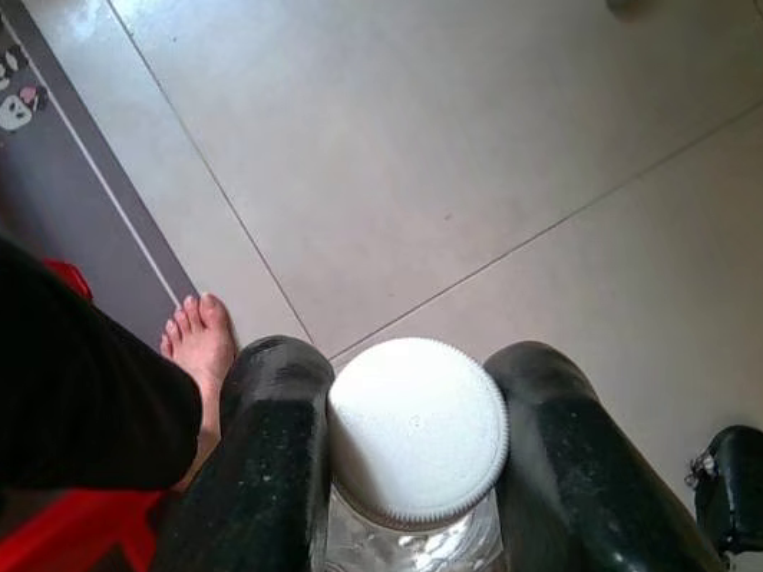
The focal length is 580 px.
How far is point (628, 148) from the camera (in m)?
0.63
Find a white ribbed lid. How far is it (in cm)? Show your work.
Position in the image: (418, 430)
Edges: (418, 339), (418, 529)
Size in pixels = 529 - 339 = 190 px
Actual size ≈ 2.7 cm
Depth = focal length × actual size / size in pixels = 580 × 2.7 / 190 = 8.2 cm
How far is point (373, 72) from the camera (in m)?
0.65
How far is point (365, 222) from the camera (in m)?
0.66
